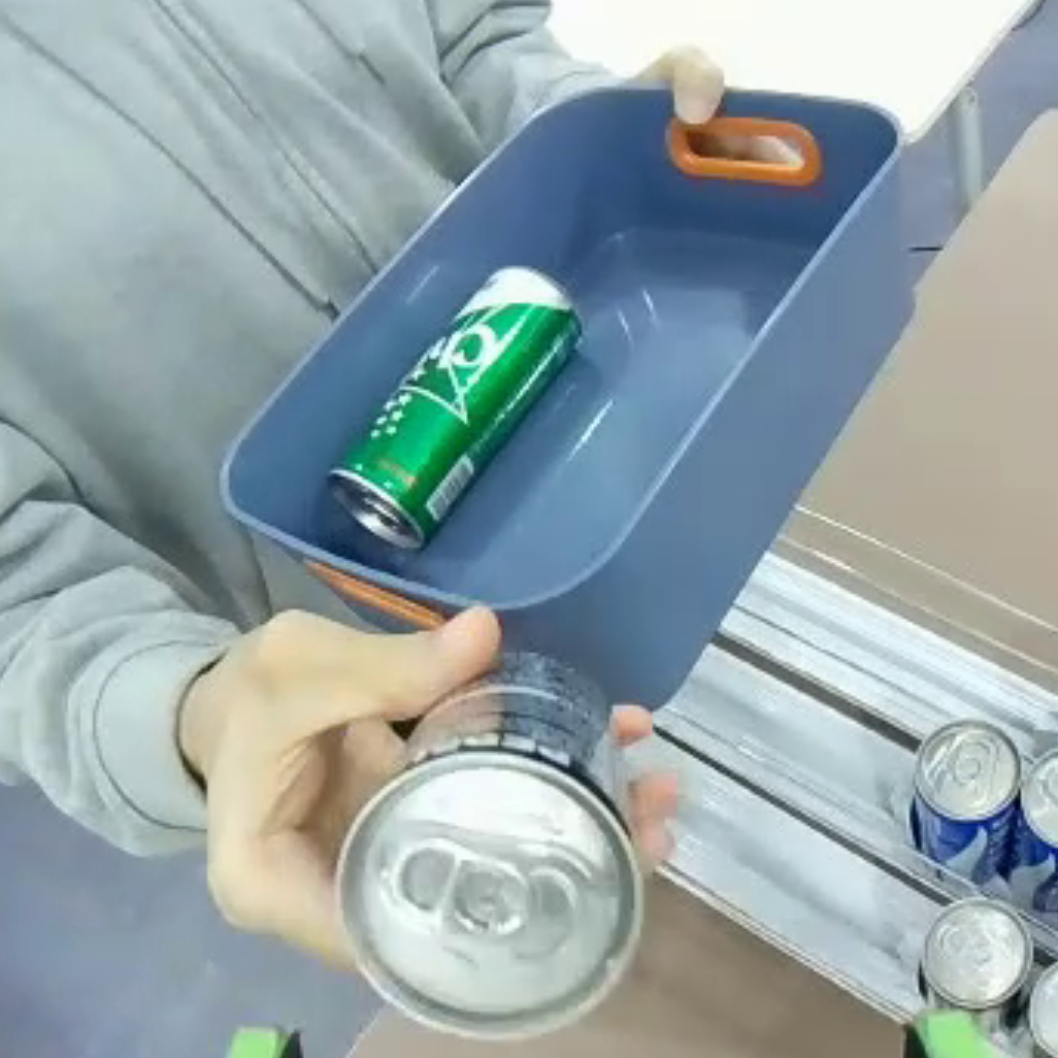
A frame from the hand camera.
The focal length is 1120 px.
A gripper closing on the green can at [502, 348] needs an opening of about 0.054 m.
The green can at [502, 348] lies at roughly 0.481 m from the camera.
